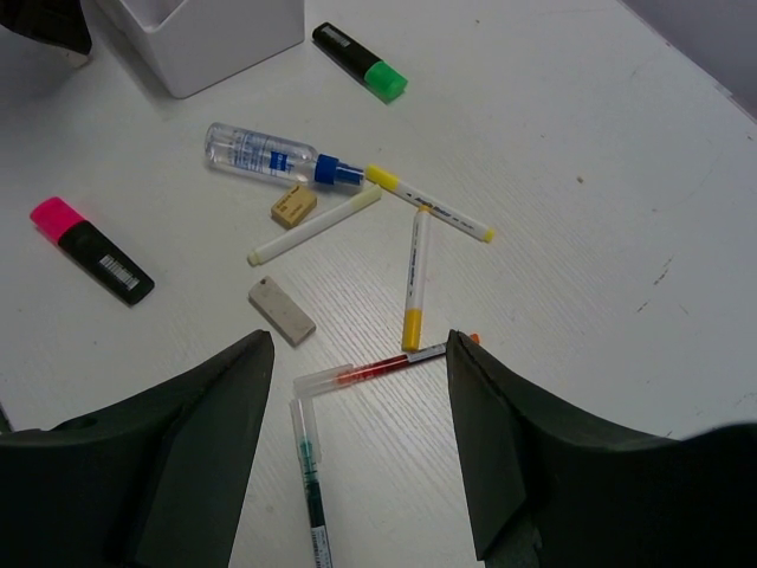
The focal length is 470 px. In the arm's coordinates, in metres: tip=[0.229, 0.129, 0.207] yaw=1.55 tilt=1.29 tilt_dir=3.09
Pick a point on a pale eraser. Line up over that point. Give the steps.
Pale eraser: at (269, 298)
Spot straight below the gripper: (337, 420)
Gap right in the image ≈ -0.055 m
Gap up in the image ≈ 0.085 m
Image right, in the arm's axes = (cos(yaw), sin(yaw)) = (cos(1.55), sin(1.55)) = (0.021, 1.000)
Image up, in the arm's axes = (-sin(yaw), cos(yaw)) = (-1.000, 0.021)
Move = gap right * image right + gap up * image up = -0.055 * (0.021, 1.000) + 0.085 * (-1.000, 0.021) = (-0.086, -0.053) m
Target = tip + move = (0.229, 0.129) + (-0.086, -0.053) = (0.143, 0.076) m
Distance to move = sqrt((-0.086)^2 + (-0.053)^2) = 0.101 m
Lined up already (within 0.02 m)? 0.101 >= 0.02, so no
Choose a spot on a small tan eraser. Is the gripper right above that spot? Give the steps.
Small tan eraser: at (292, 207)
Spot straight below the gripper: (337, 420)
Gap right in the image ≈ -0.043 m
Gap up in the image ≈ 0.162 m
Image right, in the arm's axes = (cos(yaw), sin(yaw)) = (cos(1.55), sin(1.55)) = (0.021, 1.000)
Image up, in the arm's axes = (-sin(yaw), cos(yaw)) = (-1.000, 0.021)
Move = gap right * image right + gap up * image up = -0.043 * (0.021, 1.000) + 0.162 * (-1.000, 0.021) = (-0.163, -0.040) m
Target = tip + move = (0.229, 0.129) + (-0.163, -0.040) = (0.066, 0.089) m
Distance to move = sqrt((-0.163)^2 + (-0.040)^2) = 0.168 m
Lined up (within 0.02 m)? 0.168 >= 0.02, so no
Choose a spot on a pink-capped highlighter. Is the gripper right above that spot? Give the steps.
Pink-capped highlighter: at (92, 251)
Spot straight below the gripper: (337, 420)
Gap right in the image ≈ -0.185 m
Gap up in the image ≈ 0.113 m
Image right, in the arm's axes = (cos(yaw), sin(yaw)) = (cos(1.55), sin(1.55)) = (0.021, 1.000)
Image up, in the arm's axes = (-sin(yaw), cos(yaw)) = (-1.000, 0.021)
Move = gap right * image right + gap up * image up = -0.185 * (0.021, 1.000) + 0.113 * (-1.000, 0.021) = (-0.117, -0.183) m
Target = tip + move = (0.229, 0.129) + (-0.117, -0.183) = (0.112, -0.054) m
Distance to move = sqrt((-0.117)^2 + (-0.183)^2) = 0.217 m
Lined up (within 0.02 m)? 0.217 >= 0.02, so no
